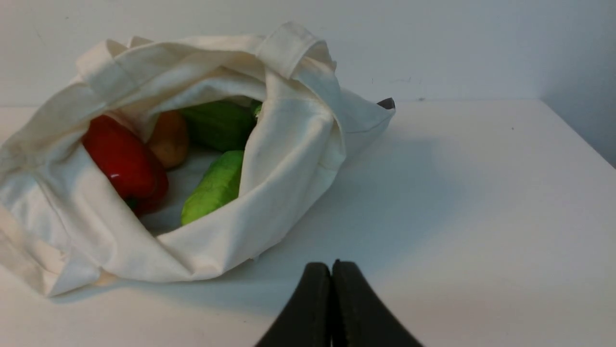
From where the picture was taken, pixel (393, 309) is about 294 millimetres away.
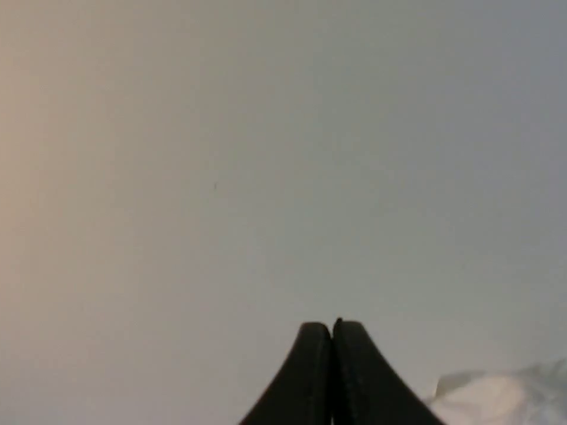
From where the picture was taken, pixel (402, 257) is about 560 millimetres away.
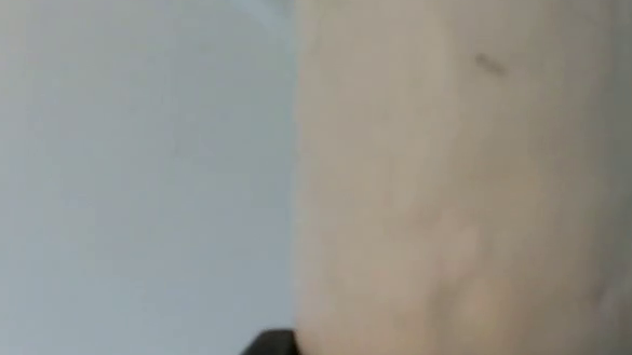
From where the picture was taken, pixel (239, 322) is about 270 millimetres away.
